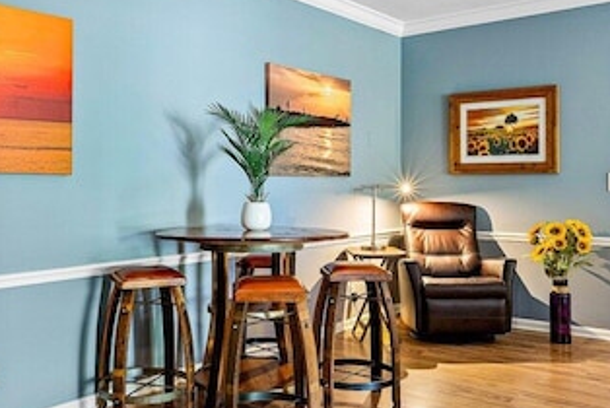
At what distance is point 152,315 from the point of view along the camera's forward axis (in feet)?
11.3

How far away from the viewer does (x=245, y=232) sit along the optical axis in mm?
3138

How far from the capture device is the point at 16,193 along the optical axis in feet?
9.45

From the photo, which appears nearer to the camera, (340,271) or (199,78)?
(340,271)

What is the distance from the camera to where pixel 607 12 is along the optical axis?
16.0ft

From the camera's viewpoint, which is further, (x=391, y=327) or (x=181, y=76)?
(x=181, y=76)

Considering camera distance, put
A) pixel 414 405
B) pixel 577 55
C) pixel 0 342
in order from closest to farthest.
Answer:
pixel 0 342
pixel 414 405
pixel 577 55

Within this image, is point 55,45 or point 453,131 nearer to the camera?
point 55,45

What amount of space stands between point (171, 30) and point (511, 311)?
3.20m

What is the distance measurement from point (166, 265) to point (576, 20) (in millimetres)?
3591

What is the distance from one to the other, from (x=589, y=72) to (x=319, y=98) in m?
2.03

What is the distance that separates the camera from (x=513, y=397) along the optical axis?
3551 millimetres

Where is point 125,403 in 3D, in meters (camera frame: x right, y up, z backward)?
(-0.84, -0.93, -3.01)

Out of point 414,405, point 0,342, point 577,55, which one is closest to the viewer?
point 0,342

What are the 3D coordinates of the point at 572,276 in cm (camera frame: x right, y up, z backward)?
(202, -55, -507)

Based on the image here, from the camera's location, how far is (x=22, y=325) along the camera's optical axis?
9.55 ft

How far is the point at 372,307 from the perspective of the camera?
143 inches

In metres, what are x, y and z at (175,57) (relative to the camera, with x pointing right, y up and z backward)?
(-0.74, 0.83, -3.65)

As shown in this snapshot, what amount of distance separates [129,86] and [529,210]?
11.0 feet

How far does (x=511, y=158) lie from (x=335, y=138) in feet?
4.82

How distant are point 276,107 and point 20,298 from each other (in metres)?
2.12

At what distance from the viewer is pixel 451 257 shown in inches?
201

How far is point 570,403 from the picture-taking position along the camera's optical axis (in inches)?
137
